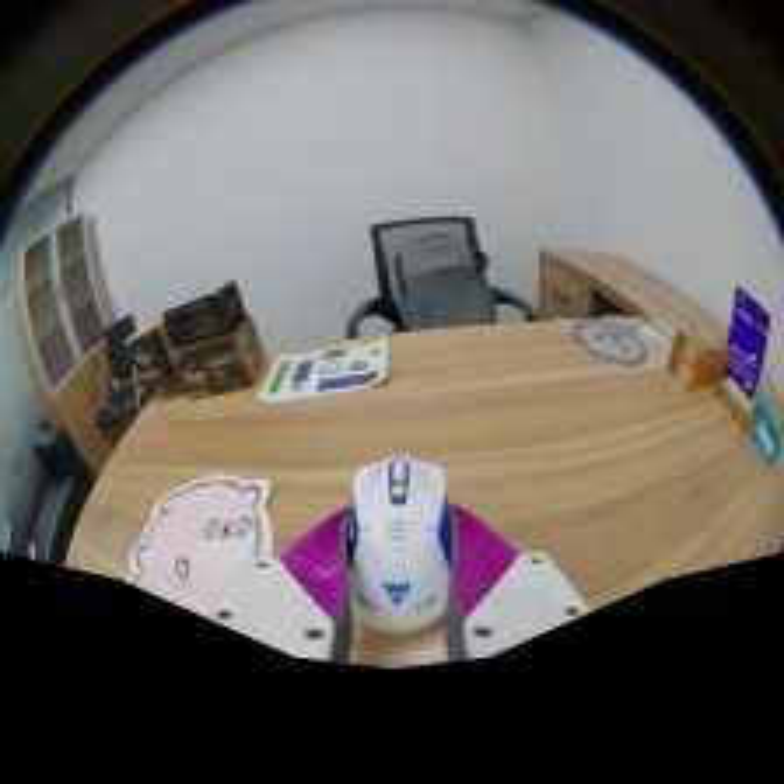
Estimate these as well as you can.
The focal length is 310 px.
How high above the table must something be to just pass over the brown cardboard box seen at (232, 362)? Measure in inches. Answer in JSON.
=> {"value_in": 3.5}
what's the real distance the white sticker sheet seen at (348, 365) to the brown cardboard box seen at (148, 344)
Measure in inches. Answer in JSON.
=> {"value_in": 15.1}
